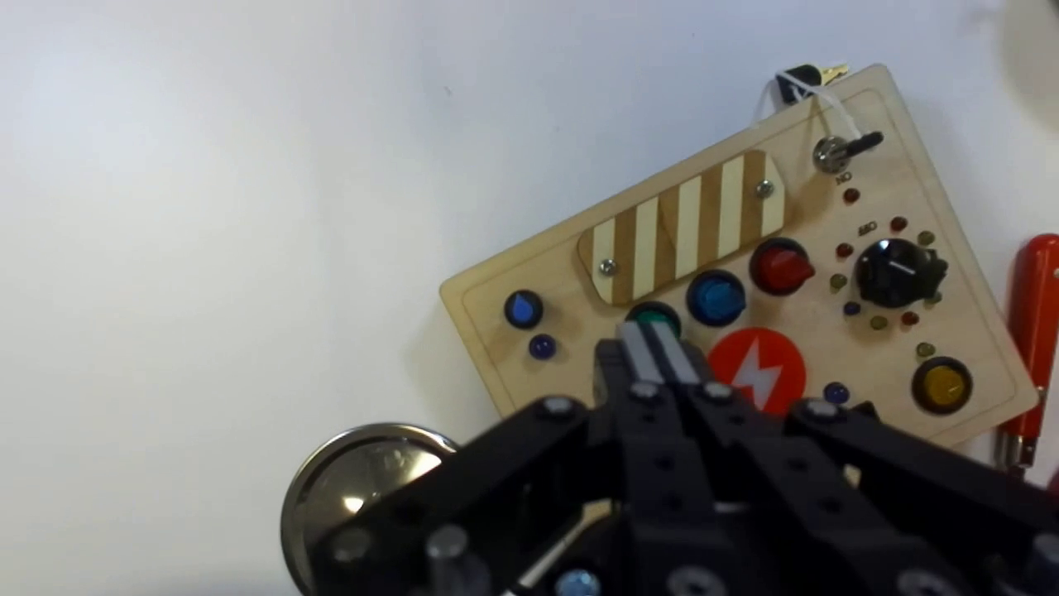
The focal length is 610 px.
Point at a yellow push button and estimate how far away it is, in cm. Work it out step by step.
Pixel: (943, 386)
Opposite edges: (912, 386), (972, 386)
Apparent size = 972 - 912 = 60 px
True size: about 2.2 cm
Depth = focal length * true size / apparent size = 610 * 2.2 / 60 = 22.4 cm
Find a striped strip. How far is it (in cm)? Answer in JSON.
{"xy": [686, 228], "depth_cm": 22.9}
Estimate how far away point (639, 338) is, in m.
0.158
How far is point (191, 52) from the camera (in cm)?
26.9
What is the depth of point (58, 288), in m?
0.280
